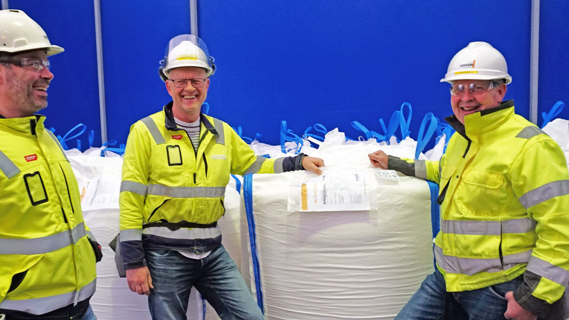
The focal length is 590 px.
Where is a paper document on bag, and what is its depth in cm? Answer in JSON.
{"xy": [335, 193], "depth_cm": 254.7}
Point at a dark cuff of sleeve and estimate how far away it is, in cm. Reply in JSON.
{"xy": [528, 296], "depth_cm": 197.9}
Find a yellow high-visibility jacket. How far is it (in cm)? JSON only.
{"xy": [180, 184], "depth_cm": 246.5}
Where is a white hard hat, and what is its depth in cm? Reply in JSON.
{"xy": [8, 35], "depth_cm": 197.5}
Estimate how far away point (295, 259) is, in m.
2.63
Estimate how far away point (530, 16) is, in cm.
347.3
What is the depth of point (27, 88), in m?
2.01
